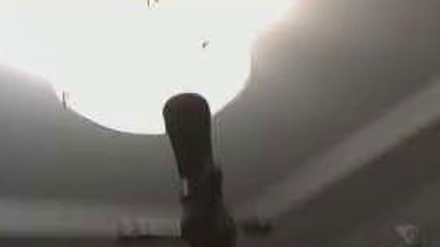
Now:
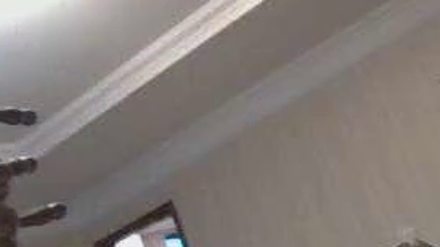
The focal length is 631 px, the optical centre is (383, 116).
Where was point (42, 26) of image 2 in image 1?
[272, 110]
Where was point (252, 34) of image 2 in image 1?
out of view
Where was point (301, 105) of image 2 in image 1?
out of view
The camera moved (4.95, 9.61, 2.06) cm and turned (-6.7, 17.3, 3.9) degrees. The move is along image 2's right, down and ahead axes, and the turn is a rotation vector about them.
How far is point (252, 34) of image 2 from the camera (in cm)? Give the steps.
Match in image 1: out of view, so can't triangulate
Depth by eye ≈ 351.9 cm
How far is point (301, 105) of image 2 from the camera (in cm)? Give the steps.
Match in image 1: out of view, so can't triangulate
Depth by eye ≈ 425.8 cm
